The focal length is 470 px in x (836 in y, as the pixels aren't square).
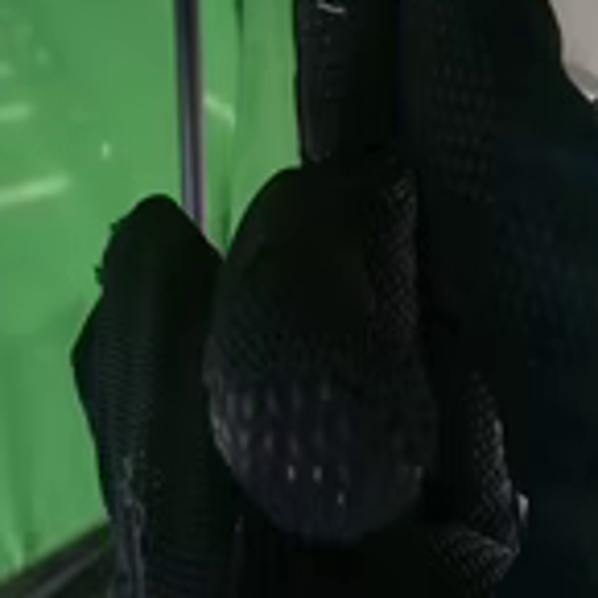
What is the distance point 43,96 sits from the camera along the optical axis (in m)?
0.988

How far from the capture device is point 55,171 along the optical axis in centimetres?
104.0

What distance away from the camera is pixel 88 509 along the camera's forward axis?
129.0cm

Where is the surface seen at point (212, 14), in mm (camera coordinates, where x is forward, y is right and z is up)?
(1159, -219, 405)

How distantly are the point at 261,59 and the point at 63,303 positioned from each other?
2.005ft

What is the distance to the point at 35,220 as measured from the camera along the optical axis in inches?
40.76

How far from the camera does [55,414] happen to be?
1164 millimetres

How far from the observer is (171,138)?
1.188 meters

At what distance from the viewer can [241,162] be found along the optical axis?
1.301m

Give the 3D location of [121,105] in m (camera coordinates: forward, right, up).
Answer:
(1.094, -0.421, 0.259)

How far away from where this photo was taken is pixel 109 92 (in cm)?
107.0

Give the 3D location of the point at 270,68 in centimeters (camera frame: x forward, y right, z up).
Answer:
(127.6, -8.0, 36.0)

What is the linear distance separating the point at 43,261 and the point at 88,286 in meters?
0.113

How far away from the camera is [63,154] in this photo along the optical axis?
1.042 m
